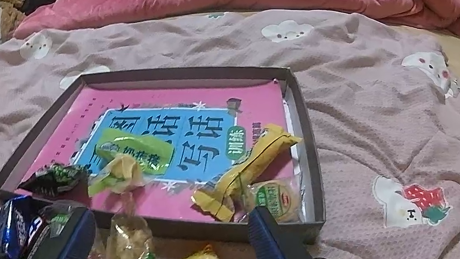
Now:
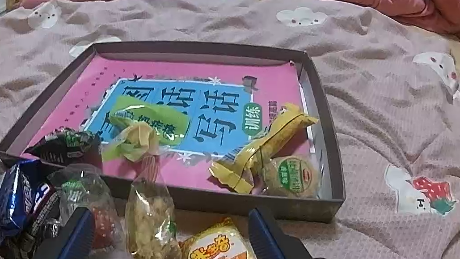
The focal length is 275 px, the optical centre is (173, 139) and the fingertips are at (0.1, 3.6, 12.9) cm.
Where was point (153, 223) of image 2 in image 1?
[133, 255]
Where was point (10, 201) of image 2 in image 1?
[5, 236]
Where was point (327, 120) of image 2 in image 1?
[309, 138]
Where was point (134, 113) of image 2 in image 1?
[119, 145]
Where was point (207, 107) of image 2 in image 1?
[191, 134]
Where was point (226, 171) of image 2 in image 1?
[208, 199]
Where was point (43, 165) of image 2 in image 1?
[35, 200]
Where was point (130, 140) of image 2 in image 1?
[114, 173]
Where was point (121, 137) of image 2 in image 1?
[106, 171]
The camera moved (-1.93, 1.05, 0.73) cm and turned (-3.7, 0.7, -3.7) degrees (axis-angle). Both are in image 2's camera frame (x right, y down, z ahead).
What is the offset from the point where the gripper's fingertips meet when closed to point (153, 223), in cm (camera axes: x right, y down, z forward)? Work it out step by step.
In image 1: (133, 255)
Lens distortion: too large to triangulate
Depth ≈ 15.0 cm
Right of the camera ≈ -1.1 cm
Down from the camera ≈ 4.8 cm
Offset = (right, down, depth) - fingertips = (-1.1, 4.8, 15.0) - (0.1, 3.6, 12.9) = (-1.2, 1.2, 2.1) cm
Is that point where the fingertips would close? no
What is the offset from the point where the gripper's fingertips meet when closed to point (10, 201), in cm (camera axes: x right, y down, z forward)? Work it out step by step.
In image 1: (5, 236)
Lens distortion: too large to triangulate
Depth ≈ 17.2 cm
Right of the camera ≈ -11.9 cm
Down from the camera ≈ 4.6 cm
Offset = (right, down, depth) - fingertips = (-11.9, 4.6, 17.2) - (0.1, 3.6, 12.9) = (-12.0, 1.0, 4.3) cm
Is that point where the fingertips would close? no
